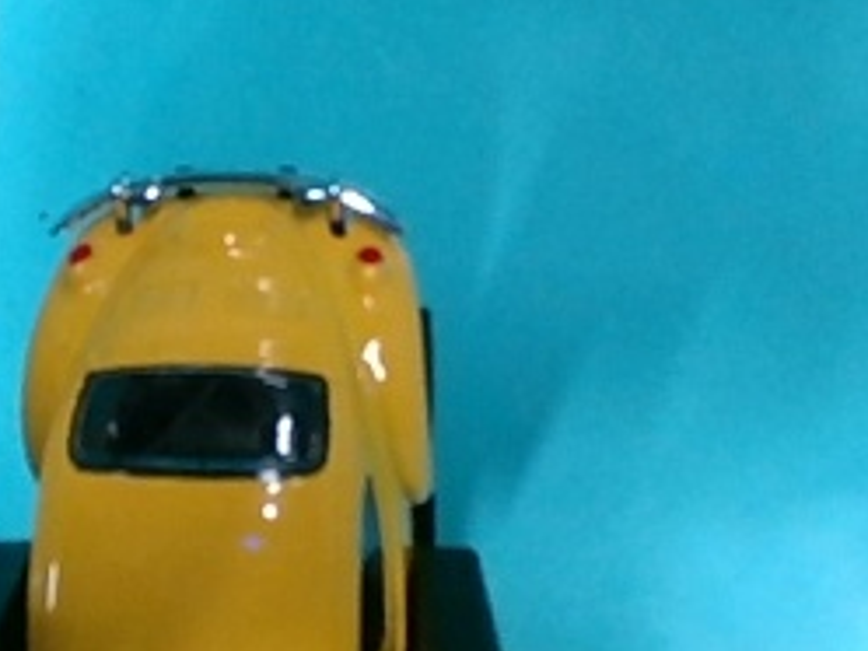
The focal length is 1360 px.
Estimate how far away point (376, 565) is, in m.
0.14
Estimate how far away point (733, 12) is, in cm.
17.2
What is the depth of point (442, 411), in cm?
18.5
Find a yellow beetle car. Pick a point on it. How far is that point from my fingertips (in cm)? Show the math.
Where the fingertips would meet: at (233, 624), depth: about 16.4 cm
Yellow beetle car: at (225, 414), depth: about 13.5 cm
Ahead = object depth - fingertip depth = 13.5 - 16.4 = -2.9 cm
Right of the fingertips: about 0.1 cm
Down from the fingertips: about -3.1 cm
Straight-line distance = sqrt(ahead^2 + right^2 + down^2) = sqrt((-2.9)^2 + 0.1^2 + (-3.1)^2) = 4.2 cm
